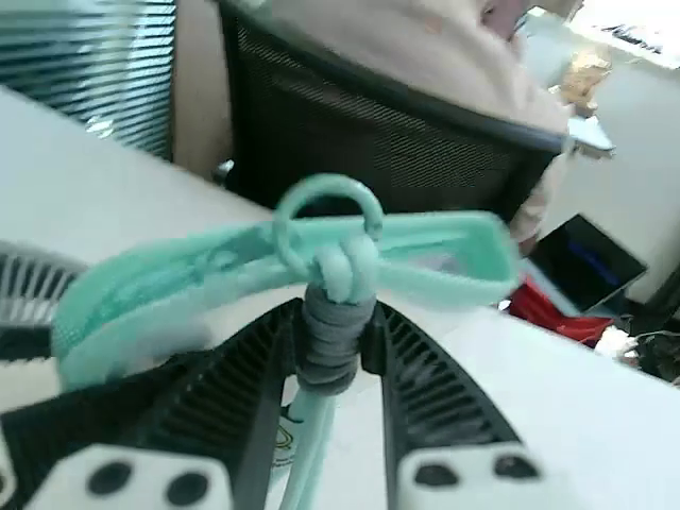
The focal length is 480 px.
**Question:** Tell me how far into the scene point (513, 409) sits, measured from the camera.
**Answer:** 0.430 m from the camera.

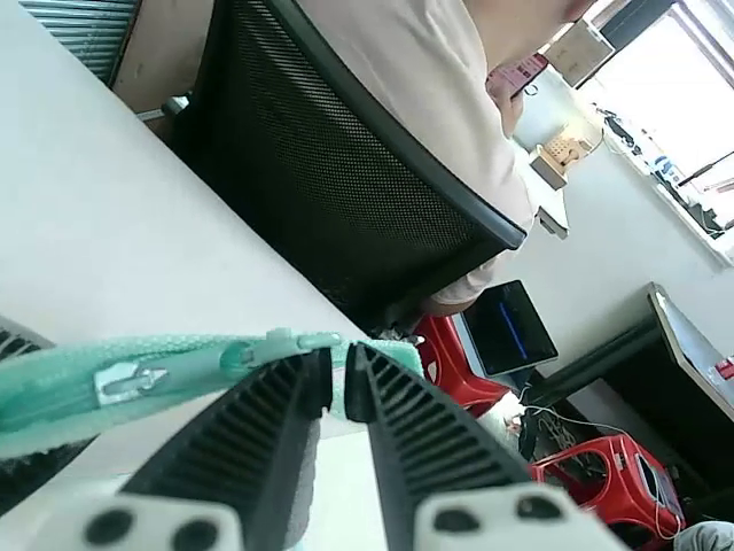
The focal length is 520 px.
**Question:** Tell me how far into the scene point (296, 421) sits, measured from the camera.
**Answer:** 0.101 m from the camera.

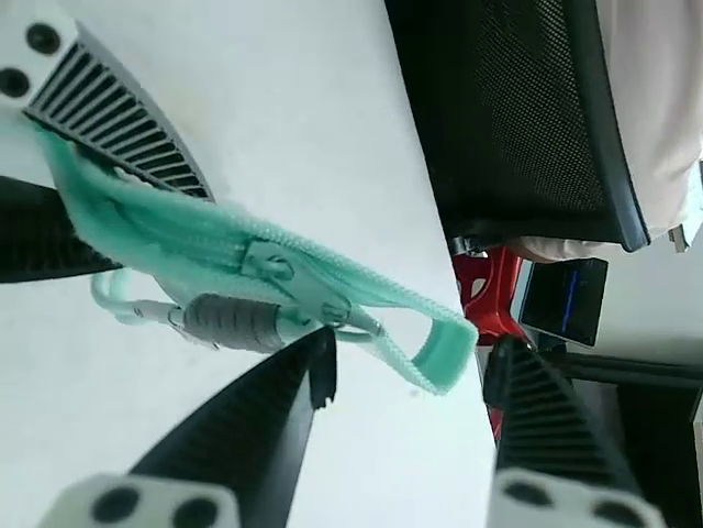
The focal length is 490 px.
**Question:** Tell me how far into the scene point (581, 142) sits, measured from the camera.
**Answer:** 0.439 m from the camera.

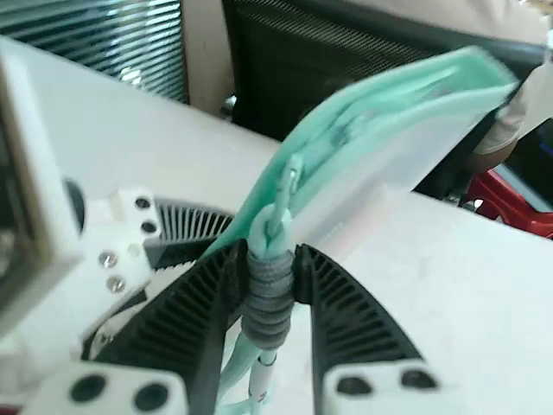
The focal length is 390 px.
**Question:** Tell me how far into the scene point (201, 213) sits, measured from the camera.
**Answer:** 0.161 m from the camera.

